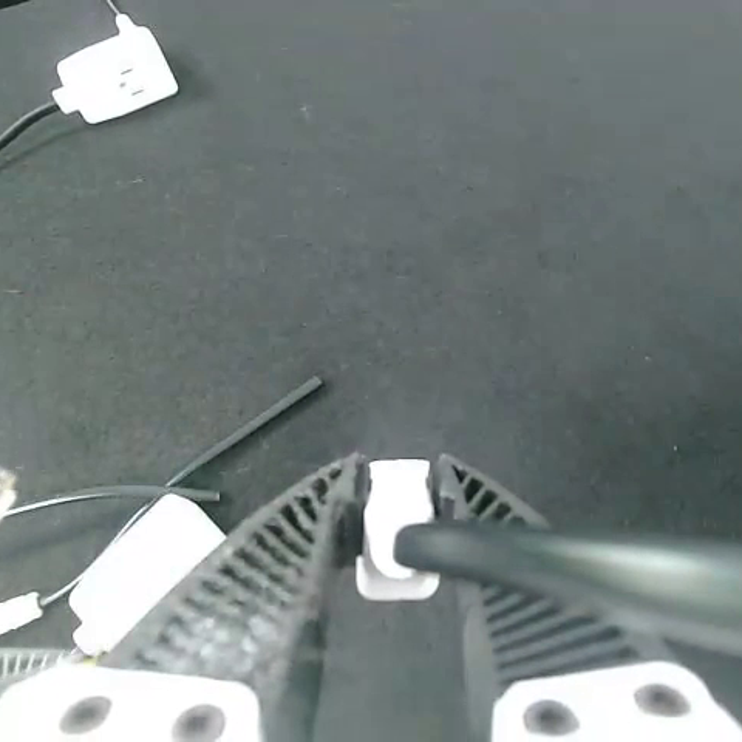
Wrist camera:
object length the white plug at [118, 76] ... 6 cm
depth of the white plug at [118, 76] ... 34 cm
